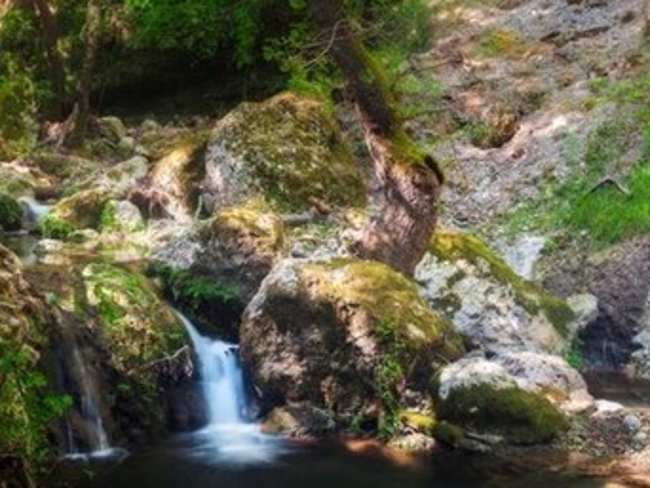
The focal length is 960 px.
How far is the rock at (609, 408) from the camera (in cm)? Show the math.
Edges: (595, 407), (624, 407)
Real span ≈ 26.6 cm
Span in the image = 624 - 595 = 29 px
Distance from the camera = focal length * real span / span in the image = 960 * 26.6 / 29 = 880.6 cm
